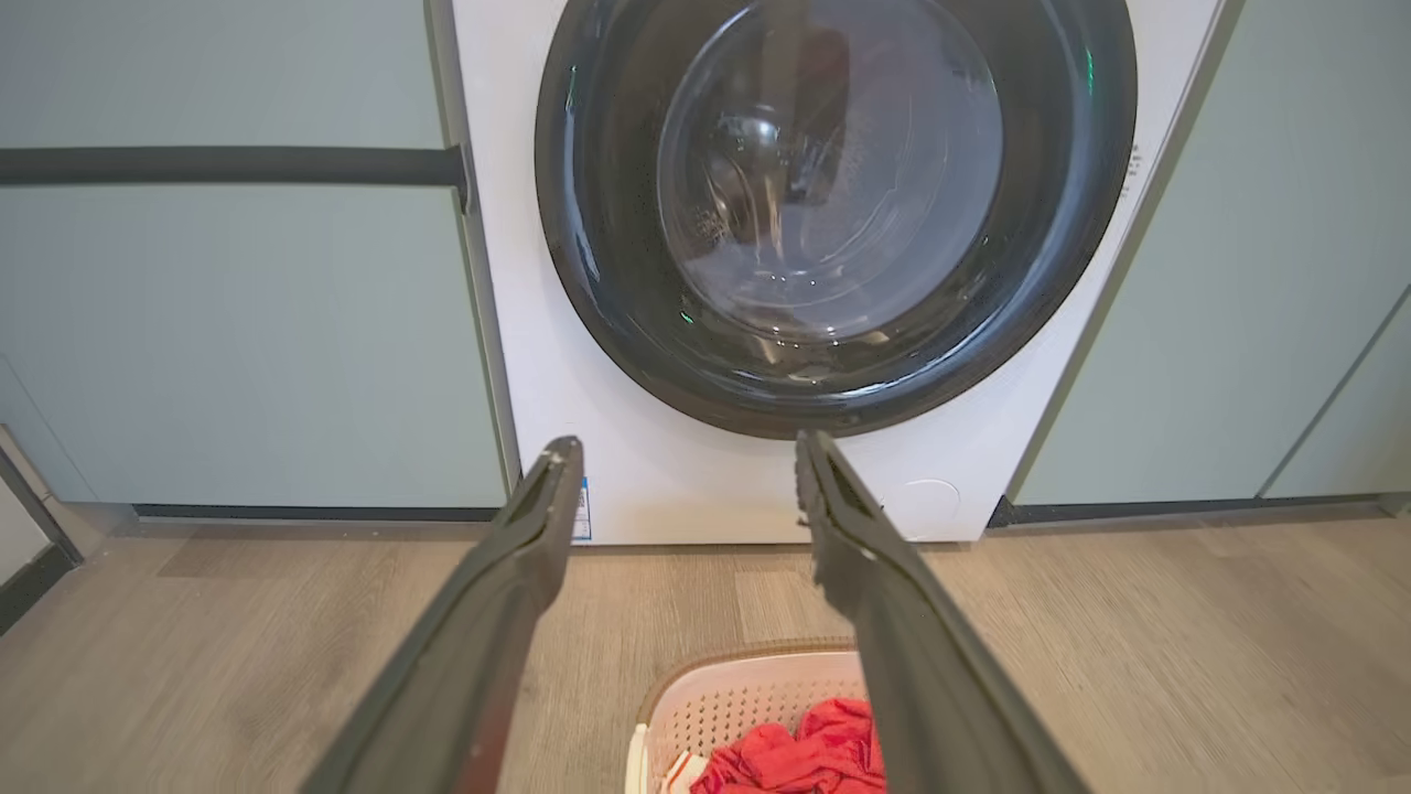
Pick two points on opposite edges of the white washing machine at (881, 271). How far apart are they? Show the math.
Real span ≈ 59.8 cm
Edges: (489, 271), (1109, 271)
Span in pixels = 1109 - 489 = 620 px
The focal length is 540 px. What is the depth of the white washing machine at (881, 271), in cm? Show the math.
Depth = focal length * real span / span in pixels = 540 * 59.8 / 620 = 52.1 cm
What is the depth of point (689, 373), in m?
0.525
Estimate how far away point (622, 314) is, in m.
0.491
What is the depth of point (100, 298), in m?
0.484
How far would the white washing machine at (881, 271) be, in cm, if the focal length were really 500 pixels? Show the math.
Depth = focal length * real span / span in pixels = 500 * 59.8 / 620 = 48.2 cm
